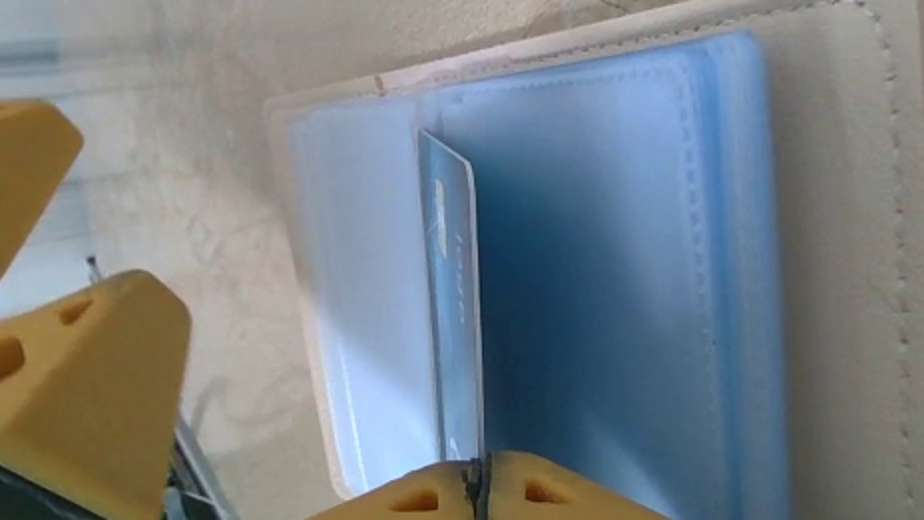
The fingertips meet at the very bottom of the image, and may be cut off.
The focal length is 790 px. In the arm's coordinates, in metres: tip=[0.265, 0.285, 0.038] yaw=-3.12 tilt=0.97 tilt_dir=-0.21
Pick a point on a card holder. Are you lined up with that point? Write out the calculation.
Card holder: at (626, 258)
Spot straight below the gripper: (623, 437)
Error right in the picture ~ -0.001 m
Error up in the picture ~ 0.025 m
Picture right, in the arm's axes = (cos(yaw), sin(yaw)) = (cos(-3.12), sin(-3.12)) = (-1.000, -0.022)
Picture up, in the arm's axes = (-sin(yaw), cos(yaw)) = (0.022, -1.000)
Move = error right * picture right + error up * picture up = -0.001 * (-1.000, -0.022) + 0.025 * (0.022, -1.000) = (0.002, -0.025) m
New position = tip + move = (0.265, 0.285) + (0.002, -0.025) = (0.267, 0.260) m
Distance to move = sqrt(0.002**2 + (-0.025)**2) = 0.025 m
Lined up (within 0.02 m)? 0.025 >= 0.02, so no
